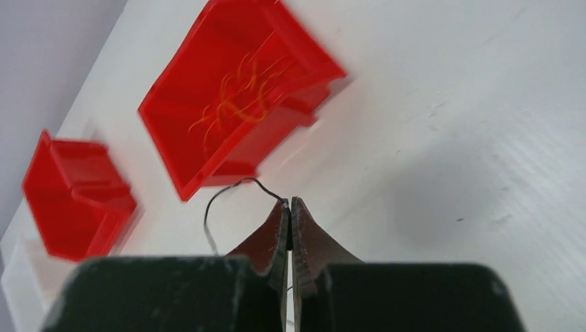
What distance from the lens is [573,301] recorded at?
0.194 metres

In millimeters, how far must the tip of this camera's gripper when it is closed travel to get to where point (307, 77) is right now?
121

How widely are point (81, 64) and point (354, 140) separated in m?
0.516

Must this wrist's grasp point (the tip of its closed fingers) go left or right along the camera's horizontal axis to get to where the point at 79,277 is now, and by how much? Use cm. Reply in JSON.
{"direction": "left", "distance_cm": 2.1}

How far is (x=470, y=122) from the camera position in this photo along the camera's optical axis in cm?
22.3

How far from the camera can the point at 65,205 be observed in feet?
1.577

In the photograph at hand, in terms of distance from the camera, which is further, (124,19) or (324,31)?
(124,19)

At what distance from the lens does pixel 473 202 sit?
8.73 inches

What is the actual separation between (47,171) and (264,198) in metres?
0.383

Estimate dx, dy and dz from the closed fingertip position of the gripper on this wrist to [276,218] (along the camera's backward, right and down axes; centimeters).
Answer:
(3.7, -0.3, 0.2)

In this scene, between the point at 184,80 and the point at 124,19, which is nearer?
the point at 184,80

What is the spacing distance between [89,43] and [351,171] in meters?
0.502

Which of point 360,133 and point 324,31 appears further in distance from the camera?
point 324,31

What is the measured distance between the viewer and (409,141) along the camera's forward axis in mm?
246

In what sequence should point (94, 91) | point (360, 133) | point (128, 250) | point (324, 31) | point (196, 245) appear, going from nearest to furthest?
point (360, 133) < point (324, 31) < point (196, 245) < point (128, 250) < point (94, 91)

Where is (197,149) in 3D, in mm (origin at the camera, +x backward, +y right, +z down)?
(-317, -97, -17)

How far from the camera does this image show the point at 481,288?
3.0 cm

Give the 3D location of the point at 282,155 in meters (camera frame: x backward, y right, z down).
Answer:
(-0.311, -0.007, -0.010)

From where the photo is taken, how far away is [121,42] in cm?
47.2

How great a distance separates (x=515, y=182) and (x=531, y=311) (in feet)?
0.299

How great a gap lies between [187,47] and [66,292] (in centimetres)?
28.3

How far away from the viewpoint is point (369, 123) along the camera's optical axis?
26.4cm

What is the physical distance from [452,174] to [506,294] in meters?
0.225

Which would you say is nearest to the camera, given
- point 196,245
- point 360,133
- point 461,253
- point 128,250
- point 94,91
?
point 461,253

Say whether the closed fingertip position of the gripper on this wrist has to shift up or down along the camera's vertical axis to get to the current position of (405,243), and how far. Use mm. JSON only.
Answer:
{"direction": "down", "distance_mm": 47}

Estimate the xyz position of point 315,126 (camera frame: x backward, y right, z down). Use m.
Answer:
(-0.291, 0.026, -0.038)

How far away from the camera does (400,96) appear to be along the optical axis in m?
0.250
